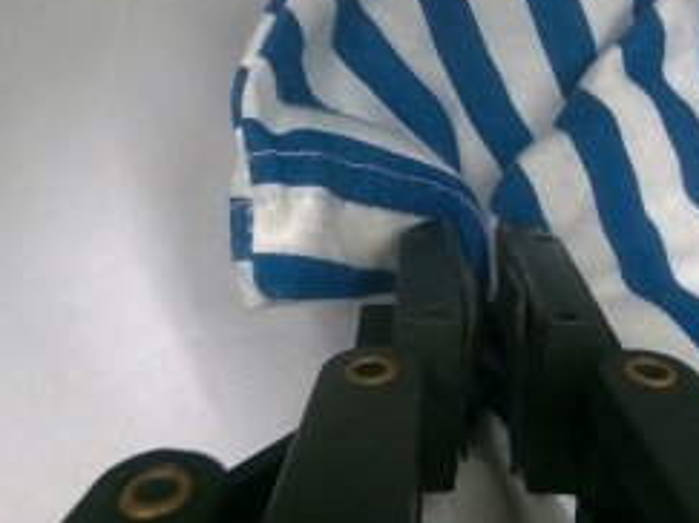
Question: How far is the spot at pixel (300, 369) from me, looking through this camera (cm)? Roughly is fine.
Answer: I'd say 10 cm.

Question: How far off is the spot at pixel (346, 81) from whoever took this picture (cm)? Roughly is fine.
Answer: Somewhere near 10 cm.

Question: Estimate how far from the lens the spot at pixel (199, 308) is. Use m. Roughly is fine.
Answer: The depth is 0.11 m.

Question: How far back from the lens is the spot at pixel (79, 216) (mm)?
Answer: The depth is 116 mm.

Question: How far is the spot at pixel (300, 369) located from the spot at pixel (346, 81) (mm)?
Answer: approx 47 mm

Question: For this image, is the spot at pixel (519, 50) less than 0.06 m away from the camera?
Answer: nope

